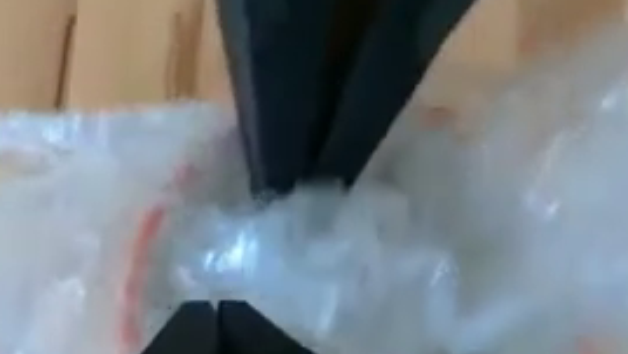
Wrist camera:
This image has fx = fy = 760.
Question: Which object lies further away from the lens, the spot at (183, 83) or the spot at (401, 29)? Answer in a sentence.
Answer: When the spot at (183, 83) and the spot at (401, 29) are compared by camera distance, the farther is the spot at (183, 83).

Question: Guess how far the spot at (219, 48) is from the lens. Answer in a sentence.
Answer: Relative to the camera, the spot at (219, 48) sits at a depth of 25.8 cm.

Question: Which one is closer up, the spot at (123, 106) or the spot at (415, 26)? Answer in a sentence.
Answer: From the camera's viewpoint, the closer of the spot at (123, 106) and the spot at (415, 26) is the spot at (415, 26).

Question: please estimate depth for the spot at (603, 73)
Answer in a sentence.
Answer: The range from the camera to the spot at (603, 73) is 26.7 cm.

Question: Roughly how far is the spot at (219, 48) from the spot at (401, 29) in the actual scene? Answer in a sentence.
Answer: Measured point to point, the spot at (219, 48) and the spot at (401, 29) are 14.3 cm apart.

